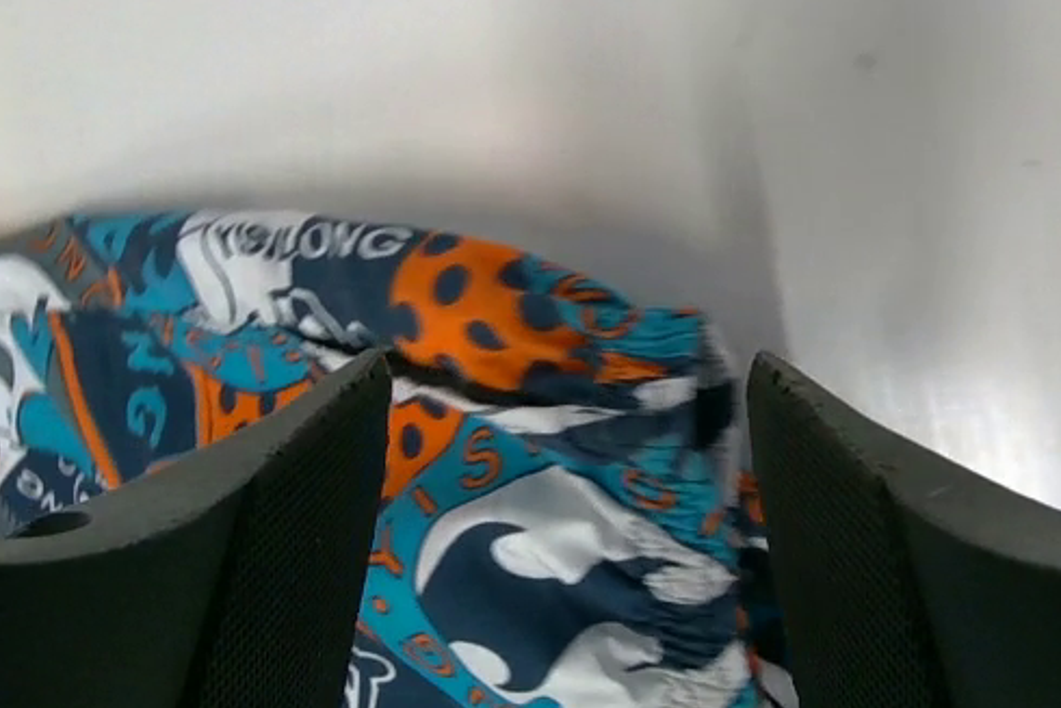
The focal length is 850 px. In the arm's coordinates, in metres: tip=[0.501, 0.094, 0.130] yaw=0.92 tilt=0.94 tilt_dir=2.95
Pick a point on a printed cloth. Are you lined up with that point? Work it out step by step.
Printed cloth: at (555, 667)
Where the gripper would land if lowered vertically: (689, 339)
Error right in the picture ≈ -0.036 m
Error up in the picture ≈ -0.089 m
Picture right, in the arm's axes = (cos(yaw), sin(yaw)) = (cos(0.92), sin(0.92)) = (0.606, 0.796)
Picture up, in the arm's axes = (-sin(yaw), cos(yaw)) = (-0.796, 0.606)
Move = error right × picture right + error up × picture up = -0.036 × (0.606, 0.796) + (-0.089) × (-0.796, 0.606) = (0.049, -0.083) m
Goal = tip + move = (0.501, 0.094) + (0.049, -0.083) = (0.550, 0.011) m
Distance to move = √(0.049² + (-0.083)²) = 0.096 m
Lined up (within 0.02 m)? 0.096 ≥ 0.02, so no
